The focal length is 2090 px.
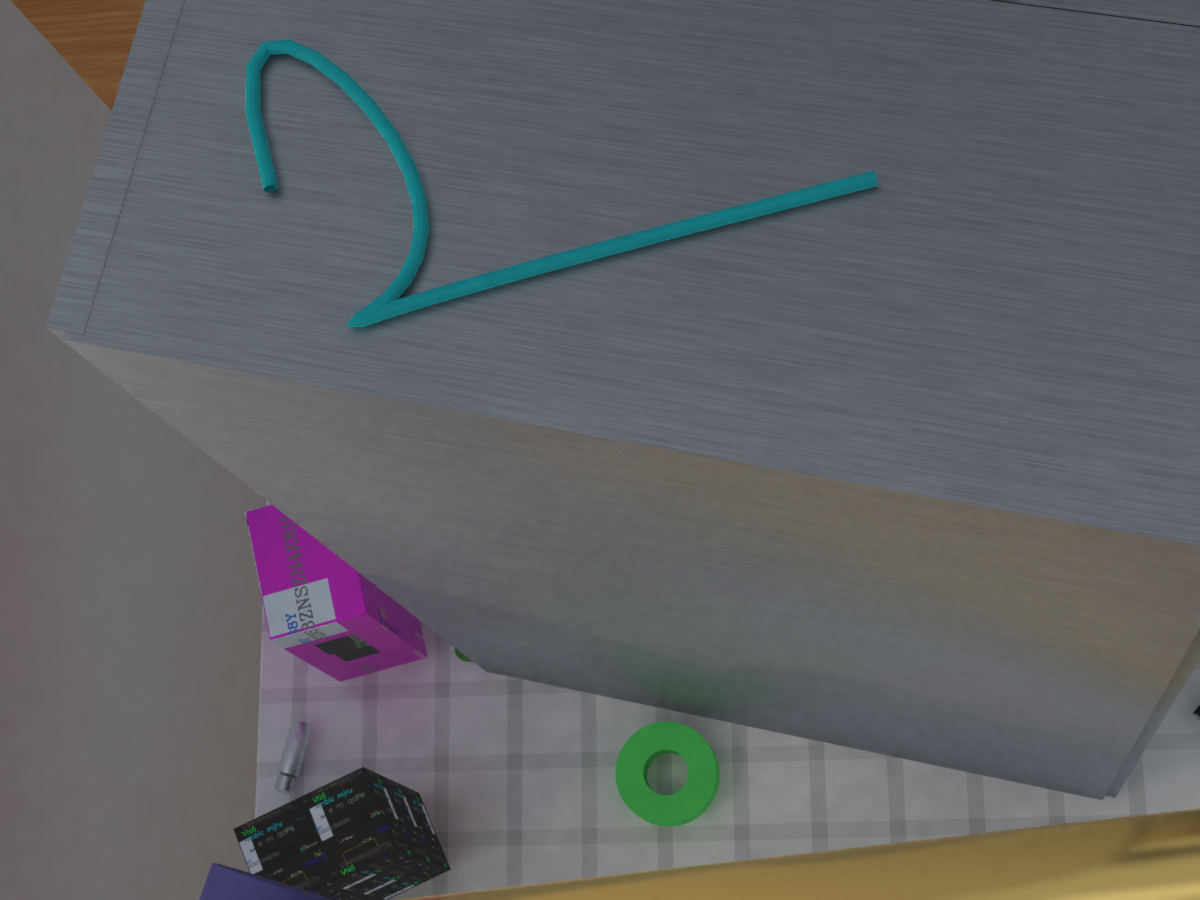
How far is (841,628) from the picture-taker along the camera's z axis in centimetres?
102.8

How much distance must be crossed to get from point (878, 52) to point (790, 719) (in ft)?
2.284

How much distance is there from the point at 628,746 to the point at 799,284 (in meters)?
0.763

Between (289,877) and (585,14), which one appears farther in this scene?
(289,877)

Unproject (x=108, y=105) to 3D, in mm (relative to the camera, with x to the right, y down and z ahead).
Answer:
(-646, -453, 2749)

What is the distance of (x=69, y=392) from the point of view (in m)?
1.724

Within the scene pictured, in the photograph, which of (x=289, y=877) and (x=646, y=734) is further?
(x=646, y=734)

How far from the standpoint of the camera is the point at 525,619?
48.74 inches

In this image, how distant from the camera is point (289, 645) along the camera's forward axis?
4.635 ft

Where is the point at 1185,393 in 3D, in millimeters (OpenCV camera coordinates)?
(205, -20, 732)

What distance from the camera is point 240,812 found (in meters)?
2.083

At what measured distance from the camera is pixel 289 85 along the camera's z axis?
824 millimetres

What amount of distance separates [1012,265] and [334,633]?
75.8 centimetres

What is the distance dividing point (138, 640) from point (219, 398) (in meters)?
1.044

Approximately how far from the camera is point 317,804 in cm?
136.9

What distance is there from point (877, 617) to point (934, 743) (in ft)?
1.307

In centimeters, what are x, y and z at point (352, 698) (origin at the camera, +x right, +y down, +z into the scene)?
(-18.2, 18.3, 154.1)

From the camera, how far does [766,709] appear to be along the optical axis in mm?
1378

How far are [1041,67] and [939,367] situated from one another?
0.401ft

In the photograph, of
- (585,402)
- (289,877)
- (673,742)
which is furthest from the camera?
(673,742)

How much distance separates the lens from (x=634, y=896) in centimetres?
109.5

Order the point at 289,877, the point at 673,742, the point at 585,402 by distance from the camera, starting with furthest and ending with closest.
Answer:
1. the point at 673,742
2. the point at 289,877
3. the point at 585,402

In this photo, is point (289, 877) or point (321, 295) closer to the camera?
point (321, 295)
